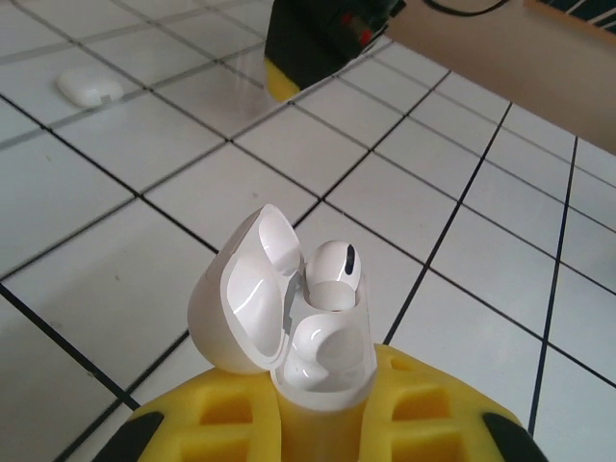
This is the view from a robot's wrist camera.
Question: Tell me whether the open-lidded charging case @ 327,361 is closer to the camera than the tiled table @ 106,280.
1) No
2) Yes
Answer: 2

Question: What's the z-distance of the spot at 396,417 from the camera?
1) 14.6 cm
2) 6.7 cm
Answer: 2

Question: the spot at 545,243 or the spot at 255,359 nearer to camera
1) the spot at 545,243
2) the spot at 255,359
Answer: 2

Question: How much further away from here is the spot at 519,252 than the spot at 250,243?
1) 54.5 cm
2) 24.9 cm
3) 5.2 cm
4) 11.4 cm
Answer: 2

